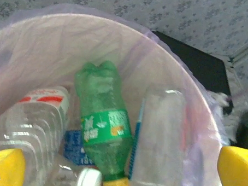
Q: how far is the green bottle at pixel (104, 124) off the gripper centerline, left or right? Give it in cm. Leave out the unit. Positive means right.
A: -1.7
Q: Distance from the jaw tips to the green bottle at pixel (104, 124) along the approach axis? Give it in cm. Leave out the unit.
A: 12.9
